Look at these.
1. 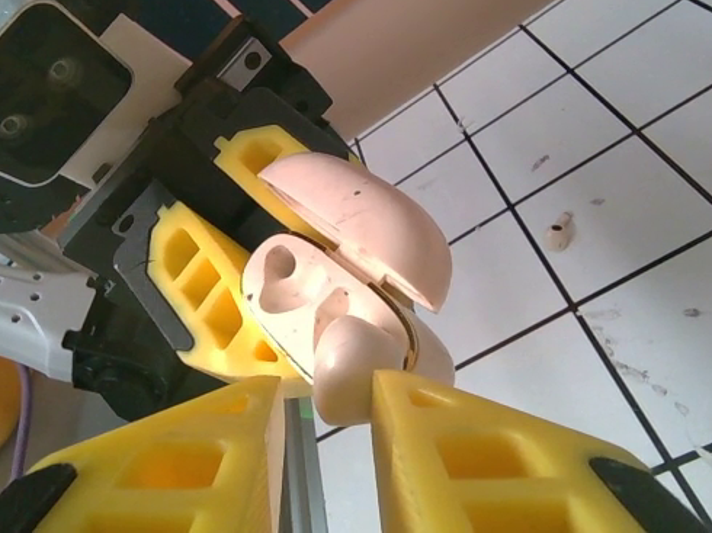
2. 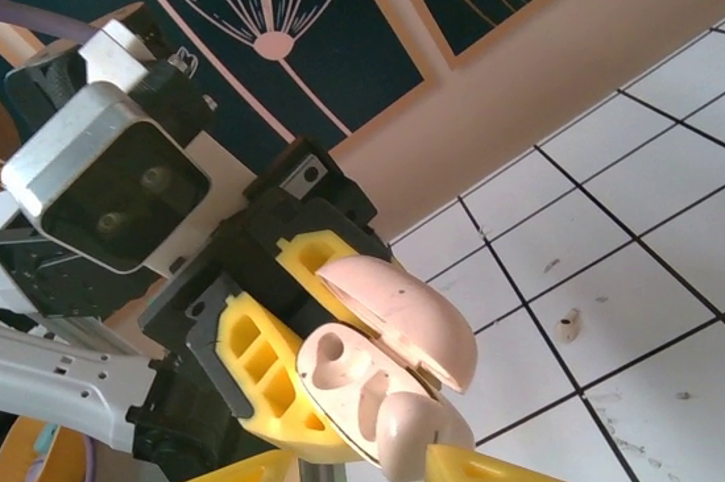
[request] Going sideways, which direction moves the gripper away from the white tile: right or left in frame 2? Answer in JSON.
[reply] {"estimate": "left"}
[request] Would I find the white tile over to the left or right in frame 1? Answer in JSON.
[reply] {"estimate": "right"}
